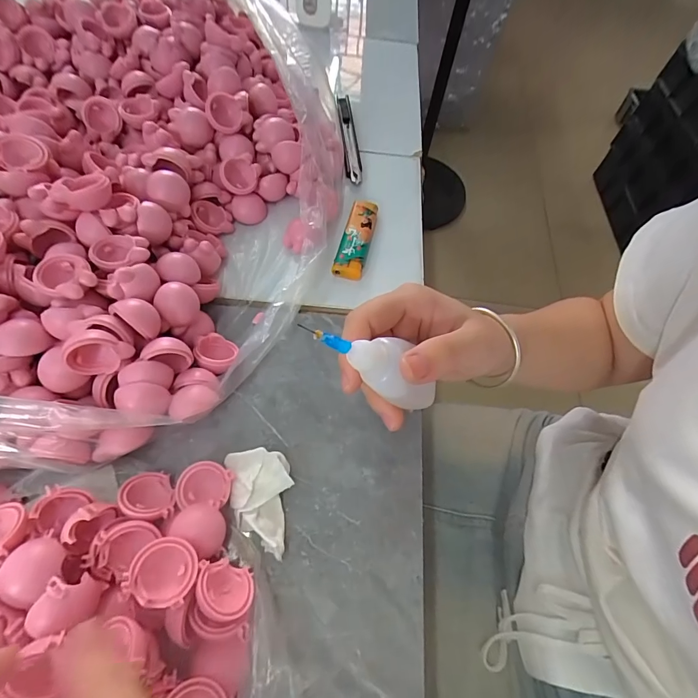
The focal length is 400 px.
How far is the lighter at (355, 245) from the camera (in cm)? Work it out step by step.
Opposite edges: (367, 201), (345, 279)
Real size across the view ≈ 6.7 cm
Size in pixels = √((367 − 345)² + (279 − 201)²) = 81 px
Distance = focal length × real size ÷ size in pixels = 400 × 6.7 ÷ 81 = 33.1 cm
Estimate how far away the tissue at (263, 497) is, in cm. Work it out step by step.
Opposite edges: (263, 447), (278, 560)
Real size across the view ≈ 6.7 cm
Size in pixels = √((278 − 263)² + (560 − 447)²) = 114 px
Distance = focal length × real size ÷ size in pixels = 400 × 6.7 ÷ 114 = 23.5 cm
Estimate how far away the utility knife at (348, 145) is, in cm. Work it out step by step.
Opposite edges: (344, 95), (355, 185)
Real size across the view ≈ 9.1 cm
Size in pixels = √((355 − 344)² + (185 − 95)²) = 91 px
Distance = focal length × real size ÷ size in pixels = 400 × 9.1 ÷ 91 = 40.0 cm
